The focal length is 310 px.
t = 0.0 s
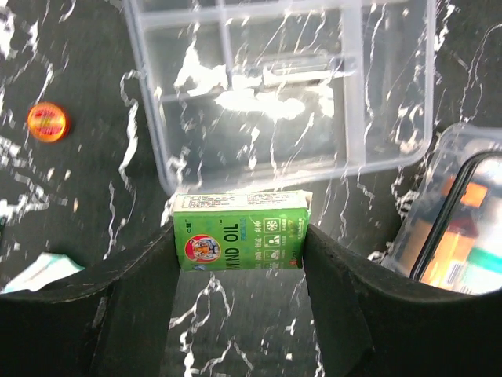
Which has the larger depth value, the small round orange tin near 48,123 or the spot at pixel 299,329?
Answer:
The spot at pixel 299,329
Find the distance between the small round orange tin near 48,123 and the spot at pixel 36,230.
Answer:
3.3 in
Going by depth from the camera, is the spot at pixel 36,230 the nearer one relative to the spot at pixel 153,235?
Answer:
No
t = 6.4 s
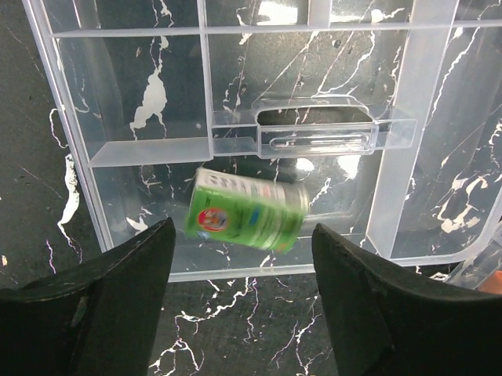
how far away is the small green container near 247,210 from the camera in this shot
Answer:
5.6 in
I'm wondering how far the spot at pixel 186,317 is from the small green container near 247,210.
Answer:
4.5 in
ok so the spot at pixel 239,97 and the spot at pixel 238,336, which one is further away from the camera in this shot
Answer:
The spot at pixel 238,336
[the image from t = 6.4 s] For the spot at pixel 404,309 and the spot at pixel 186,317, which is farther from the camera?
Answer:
The spot at pixel 186,317
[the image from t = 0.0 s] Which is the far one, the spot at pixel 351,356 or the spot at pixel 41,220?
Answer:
The spot at pixel 41,220
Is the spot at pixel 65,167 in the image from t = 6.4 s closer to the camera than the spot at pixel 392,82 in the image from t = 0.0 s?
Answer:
Yes
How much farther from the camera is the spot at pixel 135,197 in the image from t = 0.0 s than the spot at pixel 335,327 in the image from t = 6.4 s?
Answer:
5.0 in
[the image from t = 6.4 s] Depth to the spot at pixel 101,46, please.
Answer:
5.1 in
